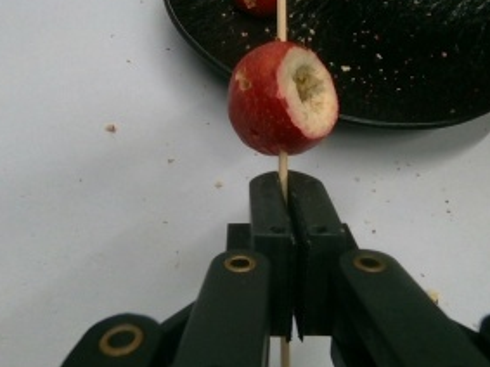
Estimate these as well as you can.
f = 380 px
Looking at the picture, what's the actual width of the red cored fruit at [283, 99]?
2.5 cm
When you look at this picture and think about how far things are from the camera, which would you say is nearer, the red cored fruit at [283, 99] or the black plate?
the red cored fruit
